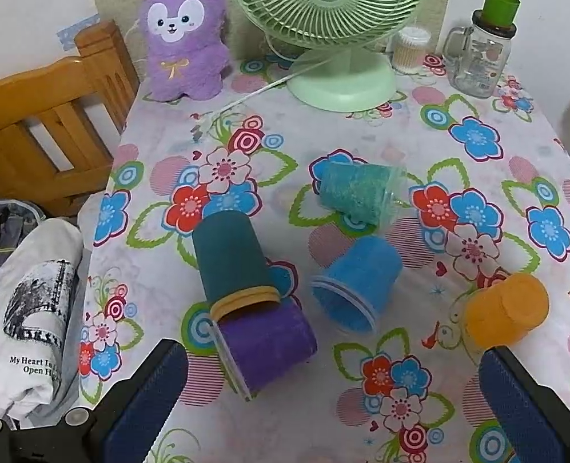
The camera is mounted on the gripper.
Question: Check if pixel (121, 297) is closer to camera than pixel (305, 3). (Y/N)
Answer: N

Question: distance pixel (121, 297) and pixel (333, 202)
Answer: ~10.3 inches

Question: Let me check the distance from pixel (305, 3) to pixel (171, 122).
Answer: ~11.1 inches

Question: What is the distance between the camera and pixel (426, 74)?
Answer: ~21.0 inches

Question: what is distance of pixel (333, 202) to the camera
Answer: ~14.6 inches

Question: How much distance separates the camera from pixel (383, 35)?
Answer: ~14.4 inches

